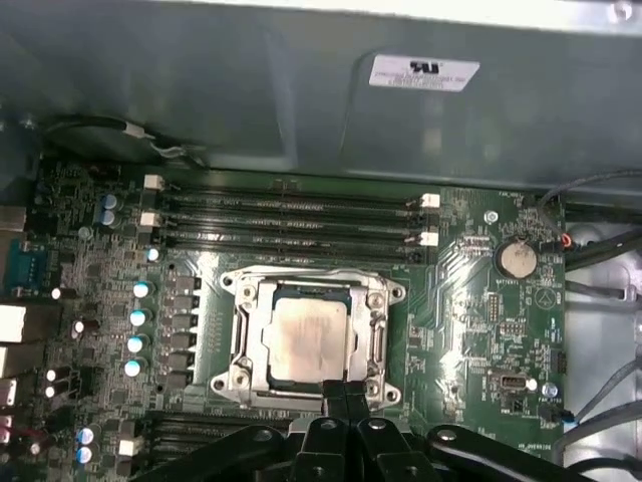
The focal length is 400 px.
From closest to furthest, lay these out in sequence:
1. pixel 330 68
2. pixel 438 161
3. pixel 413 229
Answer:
pixel 330 68 < pixel 438 161 < pixel 413 229

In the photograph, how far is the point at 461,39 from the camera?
0.100 metres

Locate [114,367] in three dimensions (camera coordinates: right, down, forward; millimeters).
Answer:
(-111, 66, 214)

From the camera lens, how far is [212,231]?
0.725 feet

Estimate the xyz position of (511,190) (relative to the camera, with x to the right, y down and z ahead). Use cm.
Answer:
(11.2, -3.2, 23.0)

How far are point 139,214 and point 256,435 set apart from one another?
15.7cm

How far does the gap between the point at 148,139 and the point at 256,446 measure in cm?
15.3

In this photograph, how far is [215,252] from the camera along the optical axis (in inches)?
8.73

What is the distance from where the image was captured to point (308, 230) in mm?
222

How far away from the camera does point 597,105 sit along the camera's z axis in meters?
0.128

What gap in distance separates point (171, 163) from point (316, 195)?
84mm

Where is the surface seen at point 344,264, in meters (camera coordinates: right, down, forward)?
(0.014, 0.011, 0.221)

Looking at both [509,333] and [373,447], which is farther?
[509,333]

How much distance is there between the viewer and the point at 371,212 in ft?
0.734

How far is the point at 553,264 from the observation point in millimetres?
226

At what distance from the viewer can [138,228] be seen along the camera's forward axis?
0.208m

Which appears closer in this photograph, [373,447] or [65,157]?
[373,447]

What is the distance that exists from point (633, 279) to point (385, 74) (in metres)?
0.223

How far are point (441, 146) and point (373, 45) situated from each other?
81 mm

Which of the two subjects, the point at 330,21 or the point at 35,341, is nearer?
the point at 330,21

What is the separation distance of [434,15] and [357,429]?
0.107 meters

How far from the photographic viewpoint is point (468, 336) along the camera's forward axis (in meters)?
0.220

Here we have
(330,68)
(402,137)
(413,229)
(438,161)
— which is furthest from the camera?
(413,229)
